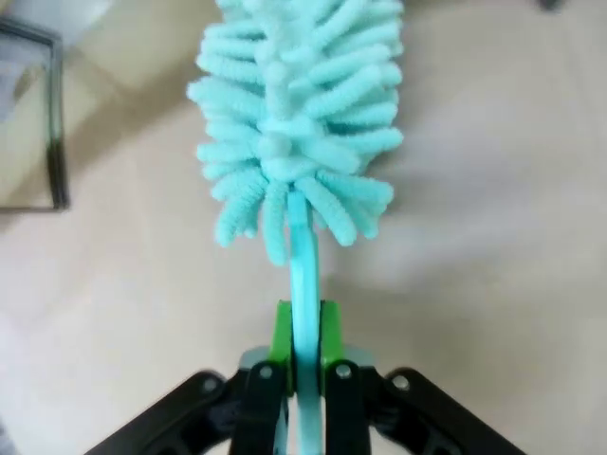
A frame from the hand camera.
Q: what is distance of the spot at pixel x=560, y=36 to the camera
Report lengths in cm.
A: About 13.0 cm.
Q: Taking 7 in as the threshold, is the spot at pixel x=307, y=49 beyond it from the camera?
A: No.
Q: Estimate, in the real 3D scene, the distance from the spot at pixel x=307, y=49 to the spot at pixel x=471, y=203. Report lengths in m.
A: About 0.111 m.
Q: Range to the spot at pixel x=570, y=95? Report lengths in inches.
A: About 5.2 in.
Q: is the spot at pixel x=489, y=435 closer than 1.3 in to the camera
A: No.
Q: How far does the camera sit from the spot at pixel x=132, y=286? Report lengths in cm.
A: About 23.4 cm.
